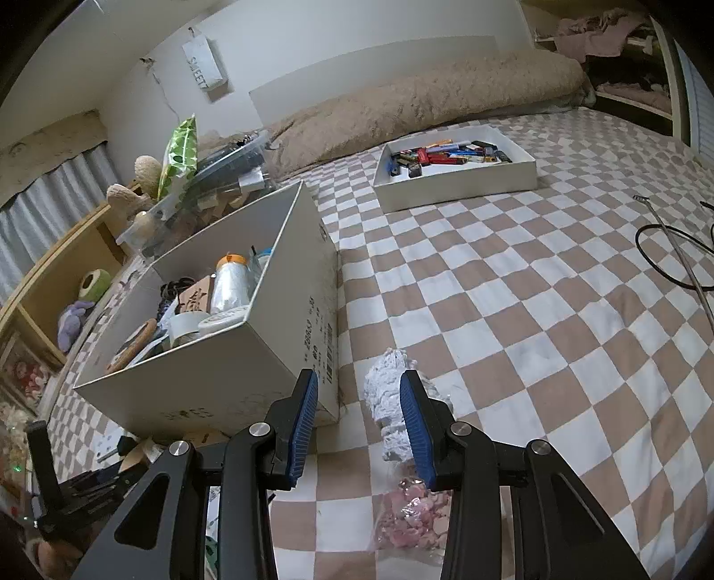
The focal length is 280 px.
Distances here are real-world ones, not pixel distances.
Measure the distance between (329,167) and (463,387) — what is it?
783 mm

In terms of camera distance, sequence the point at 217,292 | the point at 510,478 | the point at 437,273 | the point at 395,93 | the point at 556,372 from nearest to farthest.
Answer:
the point at 510,478 → the point at 556,372 → the point at 217,292 → the point at 437,273 → the point at 395,93

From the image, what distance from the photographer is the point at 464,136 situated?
0.547 meters

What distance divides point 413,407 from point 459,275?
201 millimetres

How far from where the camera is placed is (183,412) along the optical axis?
0.180 m

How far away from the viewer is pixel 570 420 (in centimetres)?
12.8

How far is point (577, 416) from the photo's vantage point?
0.418ft

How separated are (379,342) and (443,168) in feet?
1.384

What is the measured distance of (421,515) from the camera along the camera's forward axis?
119 millimetres

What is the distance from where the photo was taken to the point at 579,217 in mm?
257

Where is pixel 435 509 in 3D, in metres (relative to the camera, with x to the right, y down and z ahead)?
(0.043, 0.113, 0.120)

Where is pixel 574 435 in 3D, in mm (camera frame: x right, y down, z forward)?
(136, 81, 120)

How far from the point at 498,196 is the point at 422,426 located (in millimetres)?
393

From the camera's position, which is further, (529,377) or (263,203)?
(263,203)

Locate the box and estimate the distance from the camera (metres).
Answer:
(268,339), 0.139 metres

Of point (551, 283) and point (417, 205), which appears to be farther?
point (417, 205)

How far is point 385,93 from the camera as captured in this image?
0.720 meters

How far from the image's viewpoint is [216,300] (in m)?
0.240
